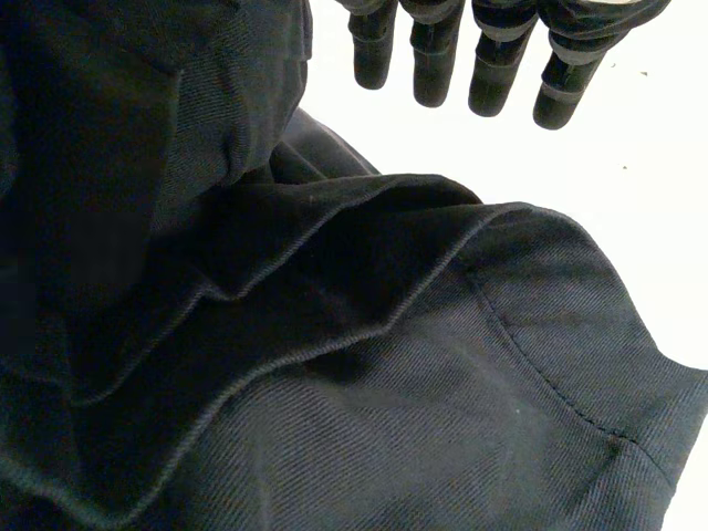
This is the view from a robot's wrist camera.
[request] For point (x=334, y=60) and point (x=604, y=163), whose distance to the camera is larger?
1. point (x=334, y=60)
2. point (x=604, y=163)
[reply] 2. point (x=604, y=163)
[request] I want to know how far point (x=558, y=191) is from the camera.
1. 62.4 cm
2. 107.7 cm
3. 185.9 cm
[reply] 1. 62.4 cm
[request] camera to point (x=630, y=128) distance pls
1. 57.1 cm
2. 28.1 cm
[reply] 1. 57.1 cm
